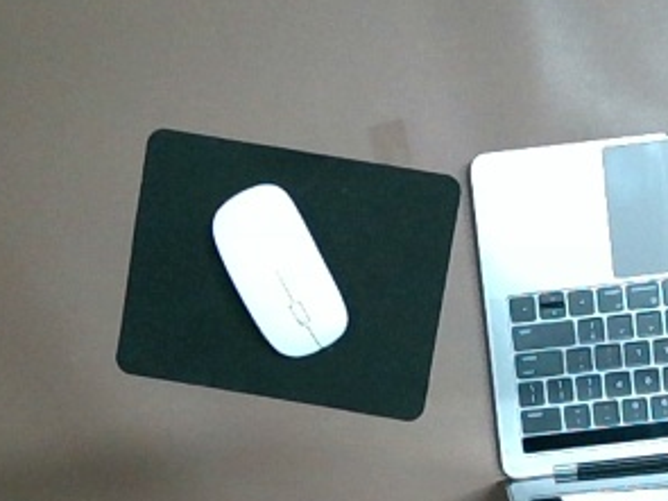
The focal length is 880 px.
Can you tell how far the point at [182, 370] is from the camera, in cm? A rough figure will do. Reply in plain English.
59 cm.

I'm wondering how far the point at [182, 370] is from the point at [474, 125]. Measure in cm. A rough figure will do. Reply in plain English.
~25 cm

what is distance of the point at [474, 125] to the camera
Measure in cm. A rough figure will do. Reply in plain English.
Roughly 57 cm.

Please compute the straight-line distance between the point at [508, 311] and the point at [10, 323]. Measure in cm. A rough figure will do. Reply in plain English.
Around 33 cm.

